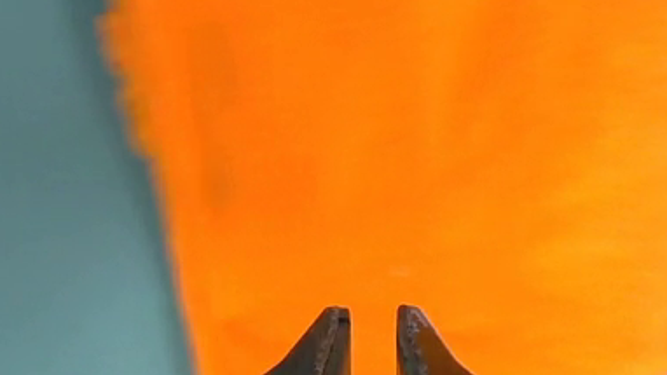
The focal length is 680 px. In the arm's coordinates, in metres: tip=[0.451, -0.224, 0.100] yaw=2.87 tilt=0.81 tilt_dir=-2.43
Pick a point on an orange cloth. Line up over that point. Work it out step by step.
Orange cloth: pixel (437, 74)
Spot straight below the gripper: (259, 255)
Offset right in the image ≈ 0.059 m
Offset up in the image ≈ 0.054 m
Image right, in the arm's axes = (cos(yaw), sin(yaw)) = (cos(2.87), sin(2.87)) = (-0.963, 0.268)
Image up, in the arm's axes = (-sin(yaw), cos(yaw)) = (-0.268, -0.963)
Move = offset right × image right + offset up × image up = 0.059 × (-0.963, 0.268) + 0.054 × (-0.268, -0.963) = (-0.071, -0.036) m
Target = tip + move = (0.451, -0.224) + (-0.071, -0.036) = (0.380, -0.260) m
Distance to move = √((-0.071)² + (-0.036)²) = 0.080 m
Lined up before the move (within 0.02 m)? 0.080 ≥ 0.02, so no
